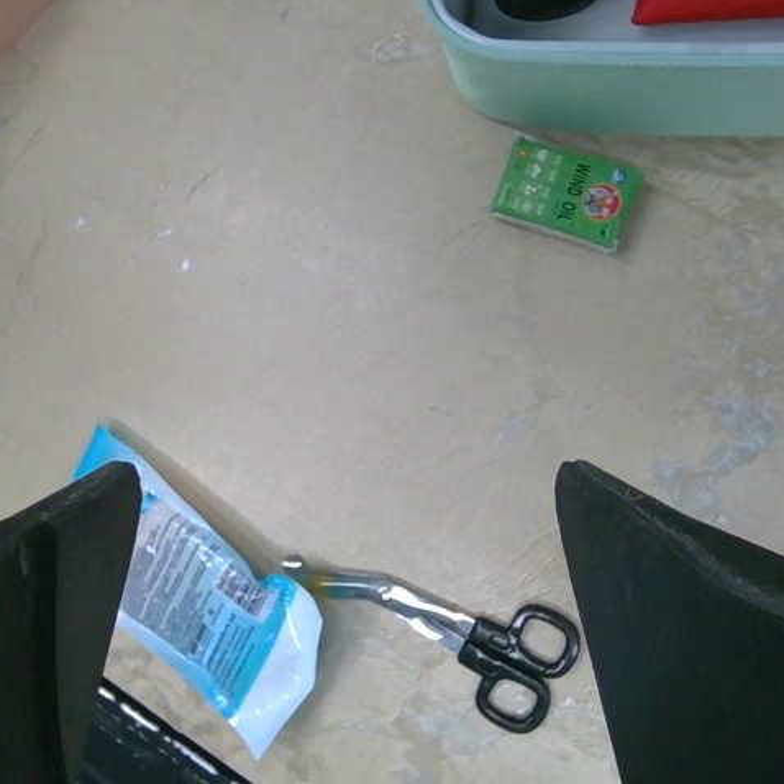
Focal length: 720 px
Q: I'm wondering whether the small green box is less wide than 6 centimetres.
A: yes
Q: Please, the length of the small green box?
A: 5.7 centimetres
Q: Figure out whether the small green box or the blue packet is nearer the camera.
A: the small green box
